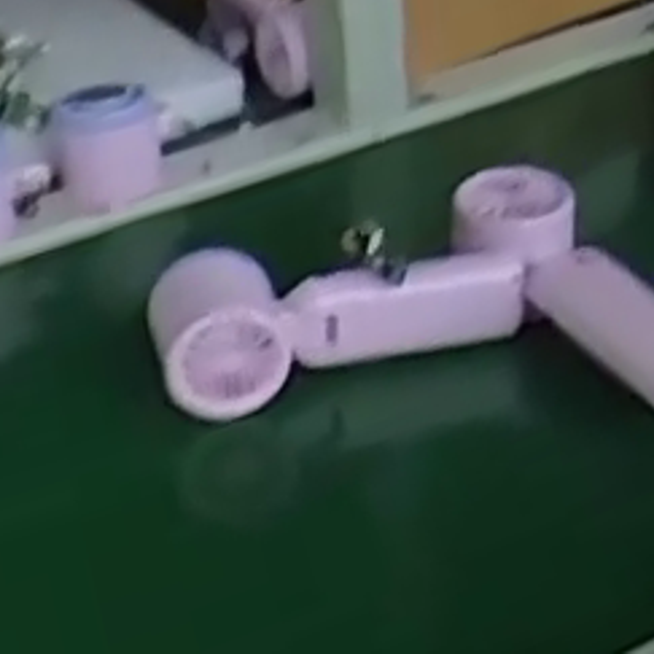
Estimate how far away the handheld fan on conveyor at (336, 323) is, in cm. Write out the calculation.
Edges: (157, 360), (523, 262)
Actual size ≈ 17.3 cm
Size in pixels = √((523 − 157)² + (360 − 262)²) = 379 px
Focal length ≈ 1580 px
Distance from the camera = focal length × actual size ÷ size in pixels = 1580 × 17.3 ÷ 379 = 72.1 cm
